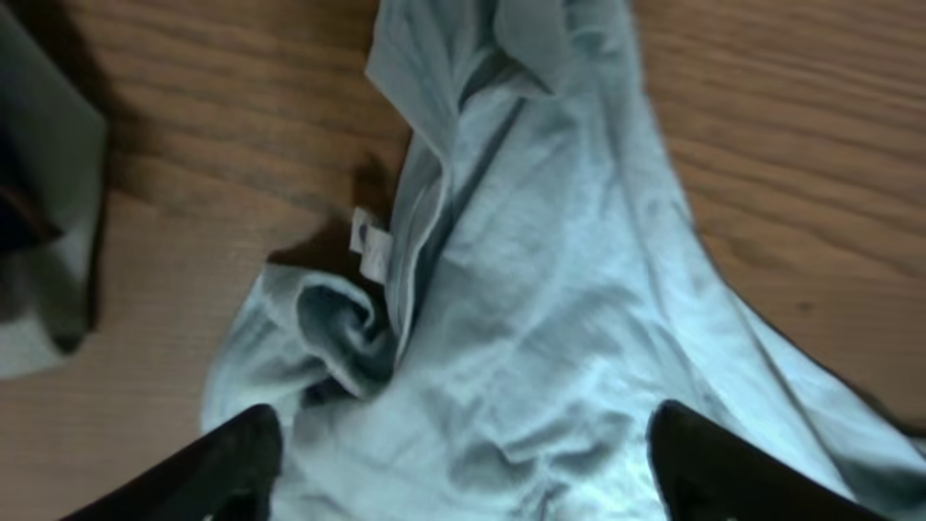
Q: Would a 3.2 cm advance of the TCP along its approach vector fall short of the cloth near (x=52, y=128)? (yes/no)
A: yes
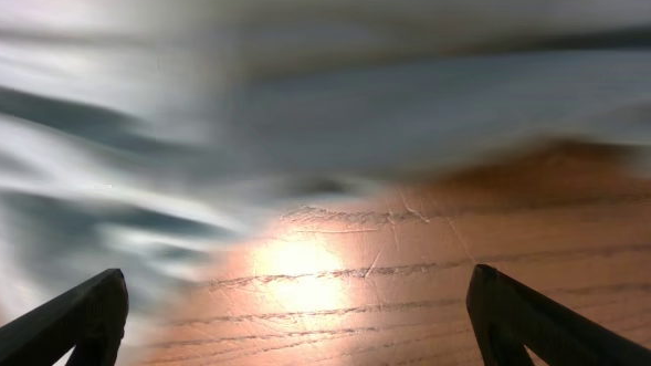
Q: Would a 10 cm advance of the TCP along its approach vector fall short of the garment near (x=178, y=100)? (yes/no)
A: no
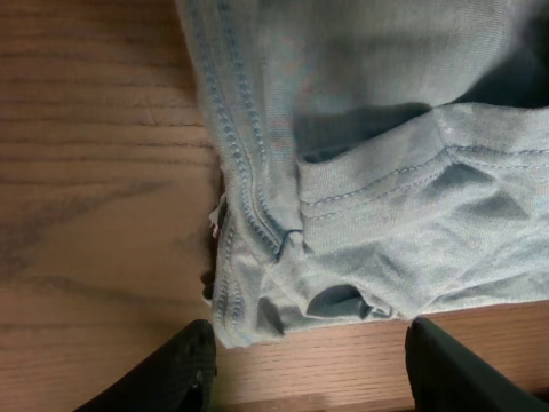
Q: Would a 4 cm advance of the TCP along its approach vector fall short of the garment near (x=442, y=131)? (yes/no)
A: yes
